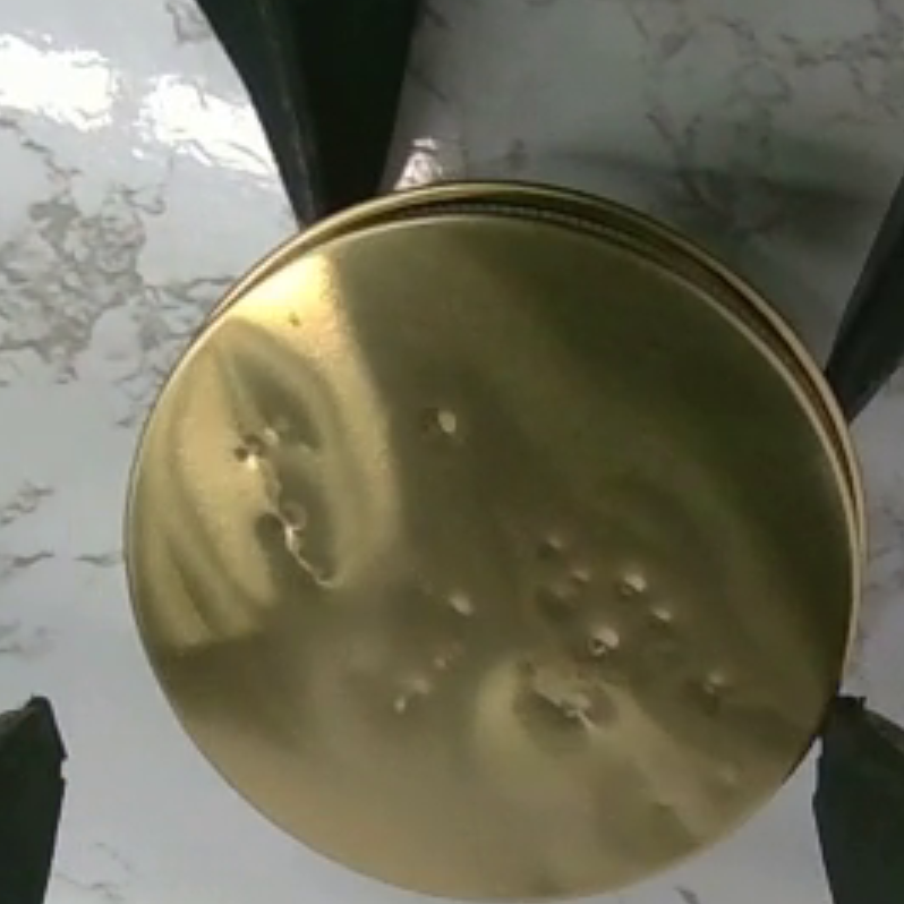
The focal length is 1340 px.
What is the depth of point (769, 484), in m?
0.14
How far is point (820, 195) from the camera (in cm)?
19.1
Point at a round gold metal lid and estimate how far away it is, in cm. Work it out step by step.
Location: (497, 528)
Edge pixels: (194, 341), (807, 750)
Size in the image = sqrt((807 - 194)^2 + (750 - 341)^2) = 737 px
Actual size: about 8.1 cm
Depth = focal length * actual size / size in the image = 1340 * 8.1 / 737 = 14.7 cm
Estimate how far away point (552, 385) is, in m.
0.14
